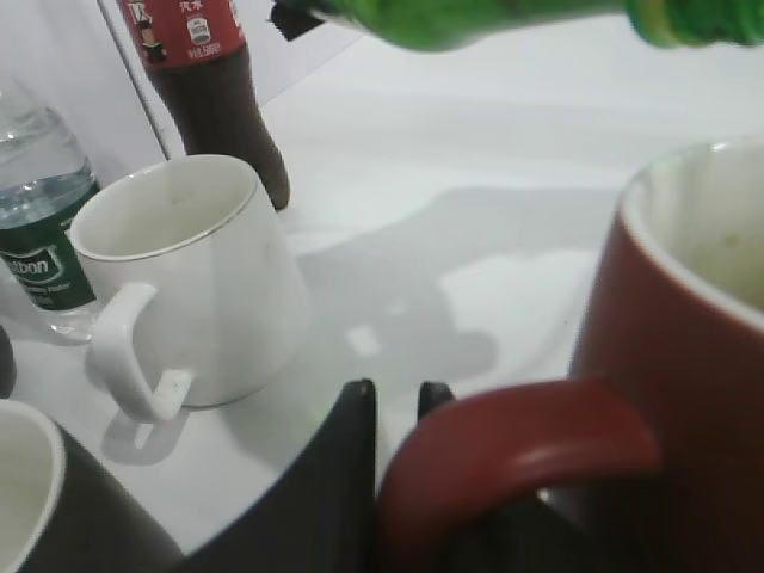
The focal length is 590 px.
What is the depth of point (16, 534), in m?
0.198
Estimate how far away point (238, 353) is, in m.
0.260
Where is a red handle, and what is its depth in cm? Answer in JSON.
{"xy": [513, 448], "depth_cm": 6.7}
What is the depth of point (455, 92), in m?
0.509
